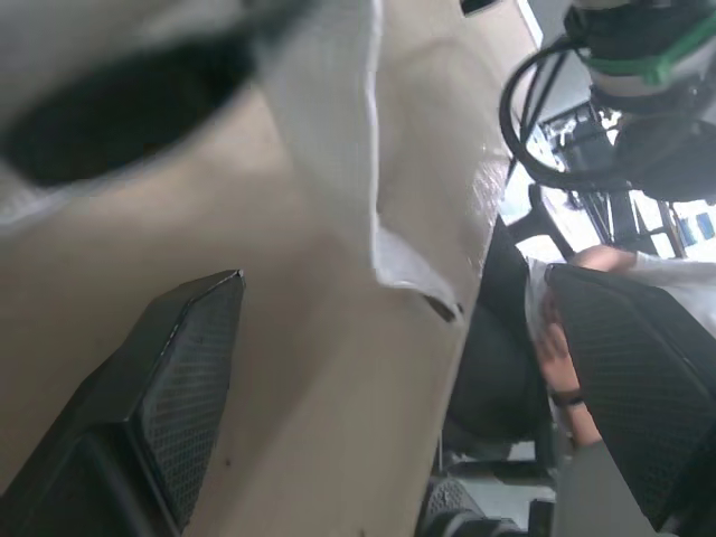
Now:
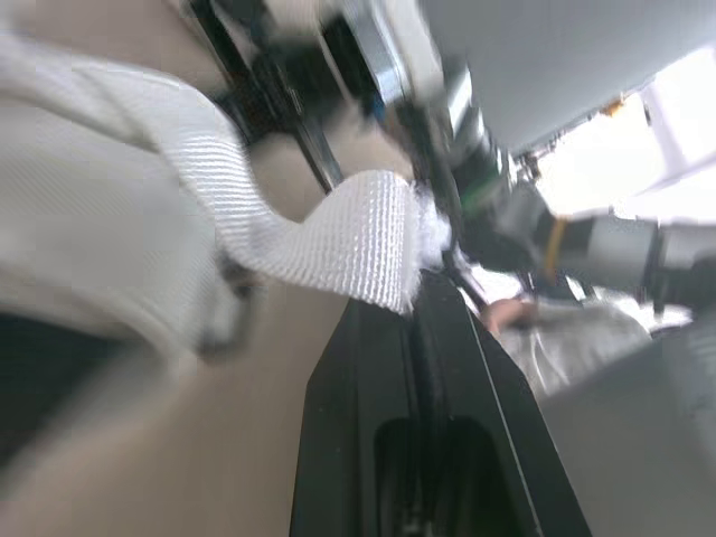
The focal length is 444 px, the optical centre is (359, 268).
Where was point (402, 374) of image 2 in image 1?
on the gripper
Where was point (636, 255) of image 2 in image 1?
out of view
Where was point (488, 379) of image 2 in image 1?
on the gripper
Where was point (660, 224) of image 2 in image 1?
out of view
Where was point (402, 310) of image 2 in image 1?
moved
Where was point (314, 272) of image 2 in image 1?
moved
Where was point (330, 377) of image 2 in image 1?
on the gripper
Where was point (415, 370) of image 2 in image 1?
on the gripper
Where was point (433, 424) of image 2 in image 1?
on the gripper
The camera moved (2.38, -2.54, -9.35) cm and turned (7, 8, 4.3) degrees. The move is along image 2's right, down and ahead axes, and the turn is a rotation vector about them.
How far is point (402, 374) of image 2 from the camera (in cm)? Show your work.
Match in image 1: it moves with the camera, so can't triangulate
Estimated depth ≈ 6.3 cm
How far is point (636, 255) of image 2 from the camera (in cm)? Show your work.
Match in image 1: out of view, so can't triangulate
Estimated depth ≈ 32.1 cm
